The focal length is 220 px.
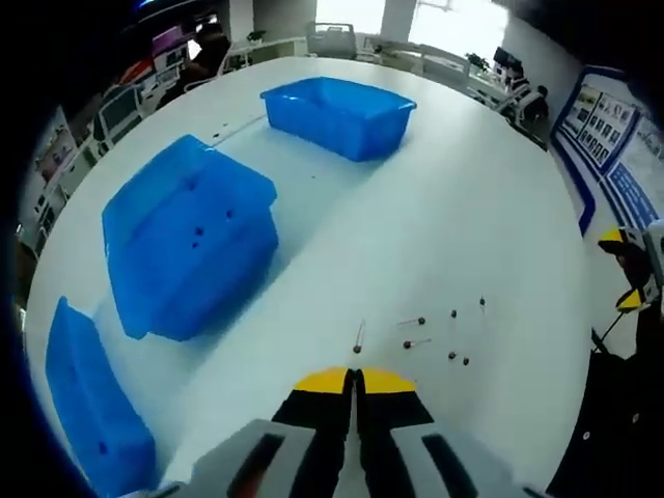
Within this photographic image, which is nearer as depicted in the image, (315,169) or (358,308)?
(358,308)

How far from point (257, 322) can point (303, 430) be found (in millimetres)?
90

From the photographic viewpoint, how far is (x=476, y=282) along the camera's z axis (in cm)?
16.0

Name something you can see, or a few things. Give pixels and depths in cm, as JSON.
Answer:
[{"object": "white table", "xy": [458, 208], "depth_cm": 19.7}]

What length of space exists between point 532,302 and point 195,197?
352 millimetres

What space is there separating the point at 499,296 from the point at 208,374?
236mm

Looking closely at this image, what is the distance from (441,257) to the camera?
0.17 m

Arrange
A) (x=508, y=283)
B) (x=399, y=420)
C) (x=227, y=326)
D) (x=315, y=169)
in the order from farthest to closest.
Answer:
(x=315, y=169), (x=508, y=283), (x=227, y=326), (x=399, y=420)

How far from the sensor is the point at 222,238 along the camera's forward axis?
0.10 m

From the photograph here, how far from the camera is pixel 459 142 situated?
269mm

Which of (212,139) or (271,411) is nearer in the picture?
(271,411)

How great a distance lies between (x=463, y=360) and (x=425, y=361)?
0.03m

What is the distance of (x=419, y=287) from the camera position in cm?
15.4

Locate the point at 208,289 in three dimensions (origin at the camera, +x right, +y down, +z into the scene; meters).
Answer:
(-0.084, 0.013, 0.112)

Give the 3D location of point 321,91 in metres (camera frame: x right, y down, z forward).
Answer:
(-0.039, -0.267, 0.247)

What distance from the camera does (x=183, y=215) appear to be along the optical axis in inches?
6.37

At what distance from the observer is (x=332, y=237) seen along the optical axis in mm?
167

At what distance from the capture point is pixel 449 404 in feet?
0.38
